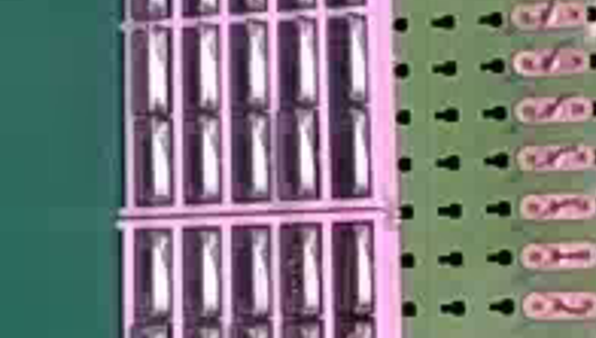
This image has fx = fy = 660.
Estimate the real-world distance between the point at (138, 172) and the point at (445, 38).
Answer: 33.5 centimeters
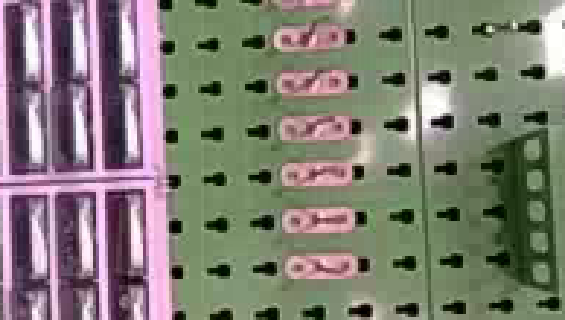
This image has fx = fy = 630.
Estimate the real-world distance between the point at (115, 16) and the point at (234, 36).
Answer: 18.7 centimeters
